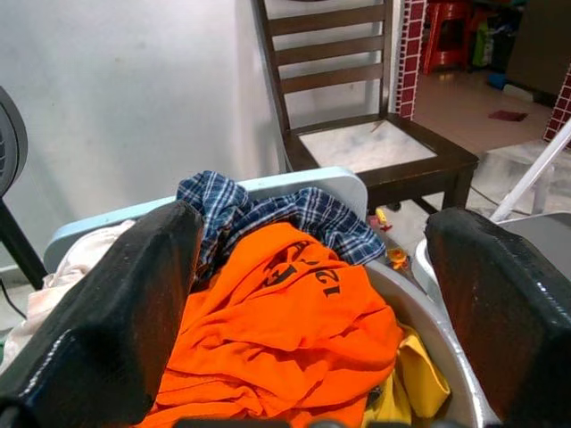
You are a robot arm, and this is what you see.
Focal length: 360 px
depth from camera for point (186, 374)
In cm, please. The depth is 21.7 cm.
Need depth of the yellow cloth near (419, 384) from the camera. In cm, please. The depth is 31.4 cm.
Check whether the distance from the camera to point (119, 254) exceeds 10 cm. nope
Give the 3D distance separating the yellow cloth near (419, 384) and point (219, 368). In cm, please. Around 19.3 cm.
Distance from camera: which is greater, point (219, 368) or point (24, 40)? Point (24, 40), I'd say.
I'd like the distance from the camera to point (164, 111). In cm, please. Depth: 104.4 cm.
